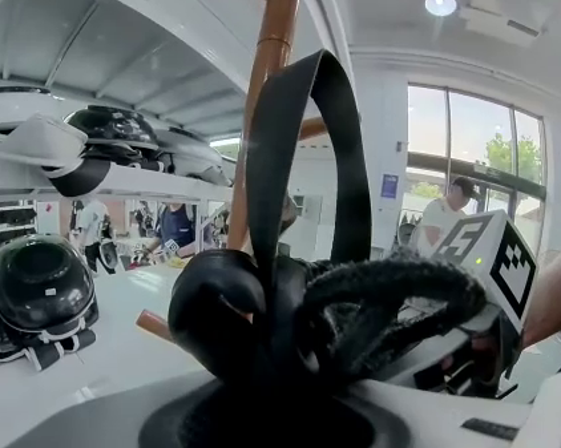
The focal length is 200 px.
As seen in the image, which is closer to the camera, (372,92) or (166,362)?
(166,362)

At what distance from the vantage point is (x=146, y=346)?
418 millimetres

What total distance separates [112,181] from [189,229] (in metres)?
1.27

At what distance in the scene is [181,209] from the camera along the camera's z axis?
154.9cm

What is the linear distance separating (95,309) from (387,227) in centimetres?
507.8

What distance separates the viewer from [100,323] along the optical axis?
0.45 metres

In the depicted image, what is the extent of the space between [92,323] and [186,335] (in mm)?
678

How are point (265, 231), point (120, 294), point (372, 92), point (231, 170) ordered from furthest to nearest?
point (372, 92) > point (231, 170) > point (120, 294) > point (265, 231)

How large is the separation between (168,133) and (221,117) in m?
0.50

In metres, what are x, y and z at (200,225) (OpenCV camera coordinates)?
(-0.623, -0.004, 1.509)

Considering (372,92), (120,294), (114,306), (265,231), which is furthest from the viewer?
(372,92)

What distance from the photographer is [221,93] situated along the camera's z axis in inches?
34.19

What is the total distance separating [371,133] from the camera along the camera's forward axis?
14.670 ft

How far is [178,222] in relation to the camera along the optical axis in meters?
1.54

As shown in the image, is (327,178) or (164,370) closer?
(164,370)

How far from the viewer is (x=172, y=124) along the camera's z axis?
1.22 m

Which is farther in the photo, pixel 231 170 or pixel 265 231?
pixel 231 170

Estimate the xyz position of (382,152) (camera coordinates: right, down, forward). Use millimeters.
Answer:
(2344, -1741, 4489)

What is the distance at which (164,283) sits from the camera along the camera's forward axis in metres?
0.87

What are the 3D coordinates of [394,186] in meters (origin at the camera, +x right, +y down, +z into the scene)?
(2.647, -0.951, 4.488)

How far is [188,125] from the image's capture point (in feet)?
4.24

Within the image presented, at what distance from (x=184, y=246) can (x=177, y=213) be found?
281mm

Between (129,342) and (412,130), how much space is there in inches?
252.99
